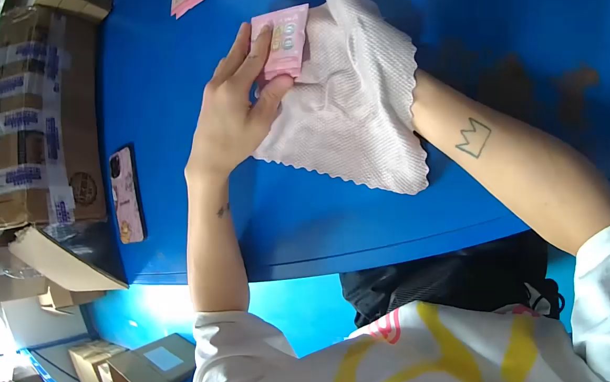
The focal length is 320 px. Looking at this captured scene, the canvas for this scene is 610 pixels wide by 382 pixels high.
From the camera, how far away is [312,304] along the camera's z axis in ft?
4.856

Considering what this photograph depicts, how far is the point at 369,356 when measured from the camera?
0.315m

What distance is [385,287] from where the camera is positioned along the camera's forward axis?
0.534 metres

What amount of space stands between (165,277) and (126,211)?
0.434 ft

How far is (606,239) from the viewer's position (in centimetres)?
16.1

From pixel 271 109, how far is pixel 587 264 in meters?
0.313

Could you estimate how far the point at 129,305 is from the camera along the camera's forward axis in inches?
91.82

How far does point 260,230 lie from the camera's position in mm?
400

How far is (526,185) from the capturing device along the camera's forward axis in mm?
212

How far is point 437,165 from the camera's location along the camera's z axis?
285 millimetres

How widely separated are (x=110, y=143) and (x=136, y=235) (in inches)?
7.53

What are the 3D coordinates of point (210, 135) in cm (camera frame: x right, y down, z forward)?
(-8.8, -4.9, 29.0)

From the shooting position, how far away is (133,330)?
2.140m

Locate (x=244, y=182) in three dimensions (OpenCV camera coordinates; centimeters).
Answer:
(-7.5, -1.0, 39.7)

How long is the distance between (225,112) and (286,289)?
142.7cm

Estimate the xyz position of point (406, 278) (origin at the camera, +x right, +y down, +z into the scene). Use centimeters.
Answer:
(16.8, 15.3, 51.6)
